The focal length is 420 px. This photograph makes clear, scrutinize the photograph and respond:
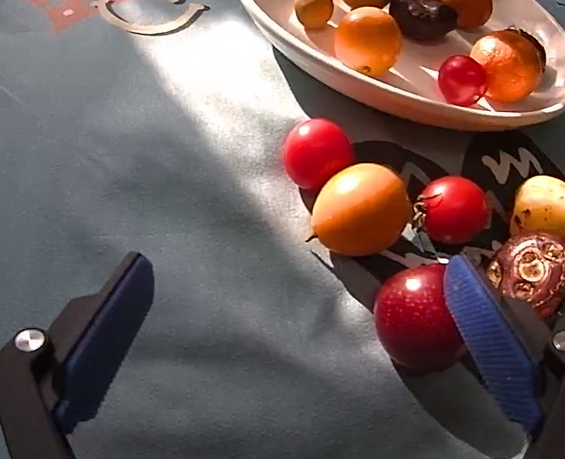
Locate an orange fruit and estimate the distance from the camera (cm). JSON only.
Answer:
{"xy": [358, 210], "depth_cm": 15.2}

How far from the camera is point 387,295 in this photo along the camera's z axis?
0.451 ft

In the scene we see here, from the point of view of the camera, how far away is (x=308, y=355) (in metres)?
0.15

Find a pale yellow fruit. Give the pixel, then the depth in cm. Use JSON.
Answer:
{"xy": [546, 206], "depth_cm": 15.9}

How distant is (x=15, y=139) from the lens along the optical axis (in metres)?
0.17

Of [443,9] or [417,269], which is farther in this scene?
[443,9]

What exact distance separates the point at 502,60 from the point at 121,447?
0.26 metres

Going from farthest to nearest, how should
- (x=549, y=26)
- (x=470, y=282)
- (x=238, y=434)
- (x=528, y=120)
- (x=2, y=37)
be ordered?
(x=549, y=26)
(x=2, y=37)
(x=528, y=120)
(x=238, y=434)
(x=470, y=282)

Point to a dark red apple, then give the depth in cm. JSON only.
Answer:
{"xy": [410, 315], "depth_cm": 13.0}

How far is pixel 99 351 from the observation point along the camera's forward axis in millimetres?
80

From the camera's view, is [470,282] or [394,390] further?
[394,390]

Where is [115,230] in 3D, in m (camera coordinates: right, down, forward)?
(-0.068, 0.003, 0.162)

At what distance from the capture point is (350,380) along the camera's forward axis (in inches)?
5.65

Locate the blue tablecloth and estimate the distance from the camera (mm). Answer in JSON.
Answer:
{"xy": [26, 153], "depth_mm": 171}

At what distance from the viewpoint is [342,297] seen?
0.530 ft

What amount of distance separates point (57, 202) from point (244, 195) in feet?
0.27

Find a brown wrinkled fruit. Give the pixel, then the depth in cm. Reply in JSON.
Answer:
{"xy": [533, 275], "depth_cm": 13.5}

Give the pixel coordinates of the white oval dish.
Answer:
(270, 10)

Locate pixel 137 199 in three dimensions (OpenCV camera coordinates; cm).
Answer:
(-6.2, -1.1, 17.0)

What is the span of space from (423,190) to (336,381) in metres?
0.10

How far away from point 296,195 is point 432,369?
0.308 feet

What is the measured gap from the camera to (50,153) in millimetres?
173

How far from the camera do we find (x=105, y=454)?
119 mm
